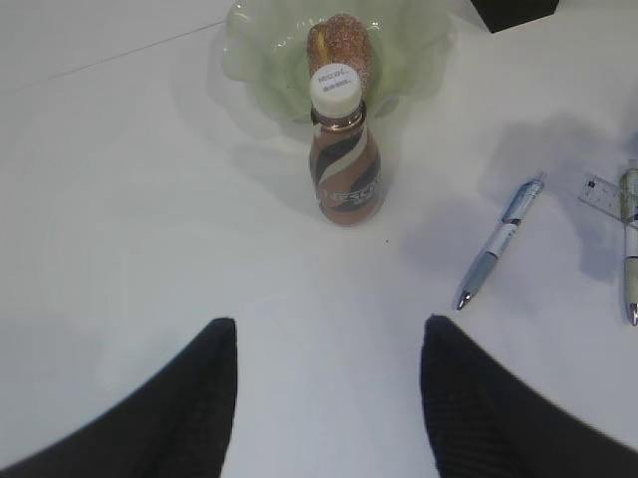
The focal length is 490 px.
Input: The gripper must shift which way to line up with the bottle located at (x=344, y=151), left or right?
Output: Right.
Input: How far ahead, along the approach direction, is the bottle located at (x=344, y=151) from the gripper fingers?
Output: 9.3 in.
